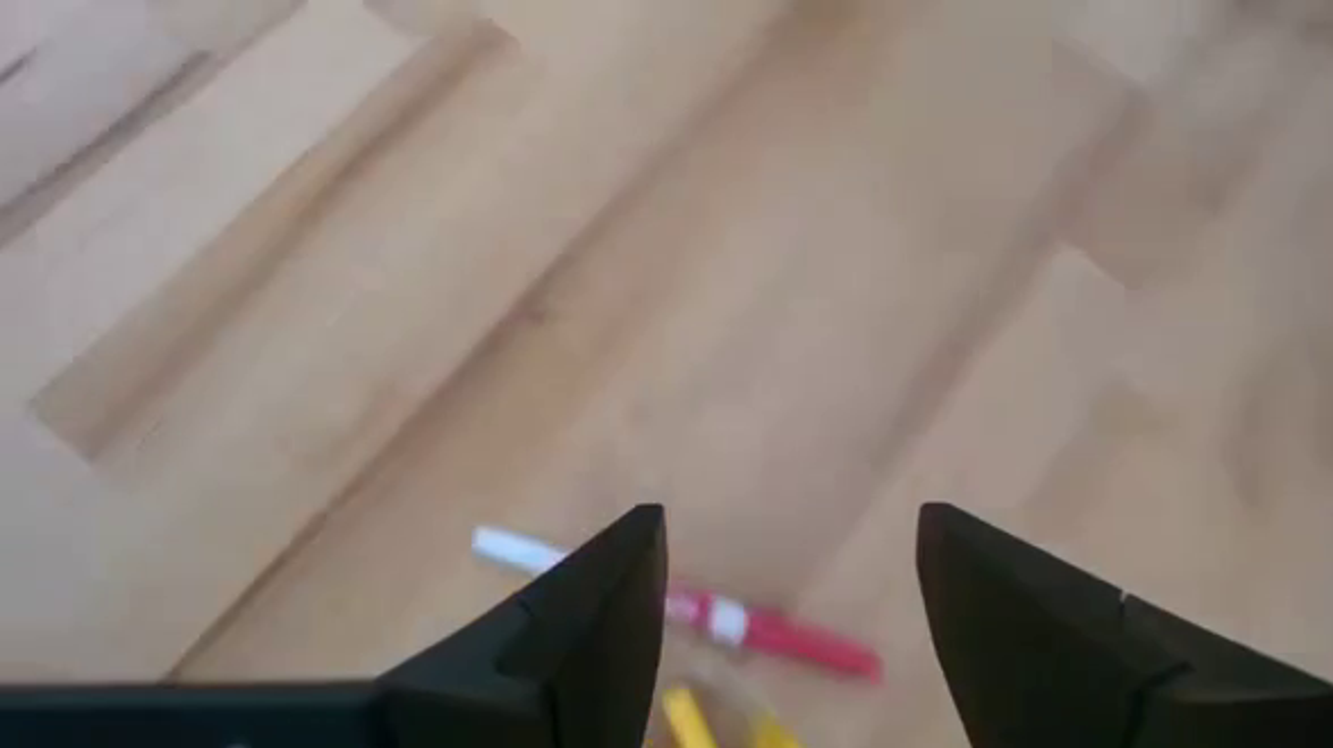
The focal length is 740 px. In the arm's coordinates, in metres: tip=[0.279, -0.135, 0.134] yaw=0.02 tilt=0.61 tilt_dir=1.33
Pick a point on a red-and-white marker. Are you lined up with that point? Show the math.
Red-and-white marker: at (740, 622)
Spot straight below the gripper: (688, 569)
Offset right in the image ≈ 0.017 m
Offset up in the image ≈ -0.017 m
Image right, in the arm's axes = (cos(yaw), sin(yaw)) = (cos(0.02), sin(0.02)) = (1.000, 0.020)
Image up, in the arm's axes = (-sin(yaw), cos(yaw)) = (-0.020, 1.000)
Move = offset right × image right + offset up × image up = 0.017 × (1.000, 0.020) + (-0.017) × (-0.020, 1.000) = (0.017, -0.017) m
Goal = tip + move = (0.279, -0.135) + (0.017, -0.017) = (0.296, -0.152) m
Distance to move = √(0.017² + (-0.017)²) = 0.024 m
Lined up (within 0.02 m)? 0.024 ≥ 0.02, so no
